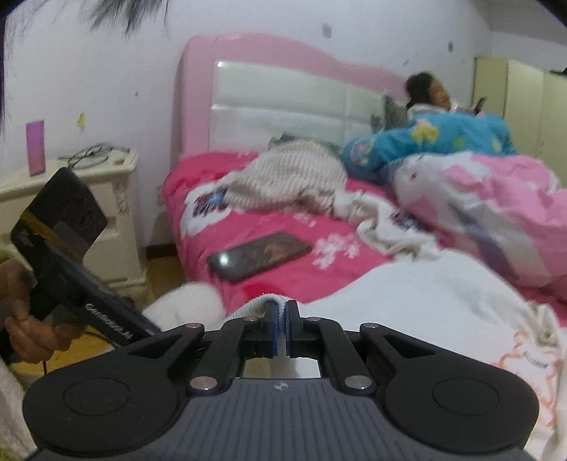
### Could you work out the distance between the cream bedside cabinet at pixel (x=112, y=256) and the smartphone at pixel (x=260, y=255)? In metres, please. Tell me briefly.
Approximately 0.571 metres.

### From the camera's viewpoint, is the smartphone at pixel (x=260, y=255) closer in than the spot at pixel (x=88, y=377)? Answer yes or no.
no

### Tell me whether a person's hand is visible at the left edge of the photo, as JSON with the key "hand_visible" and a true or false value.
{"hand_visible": true}

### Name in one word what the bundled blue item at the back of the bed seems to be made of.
Fabric

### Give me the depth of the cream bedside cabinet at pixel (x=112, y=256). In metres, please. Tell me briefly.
0.679 metres or so.

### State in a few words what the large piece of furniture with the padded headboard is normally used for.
Sleeping on

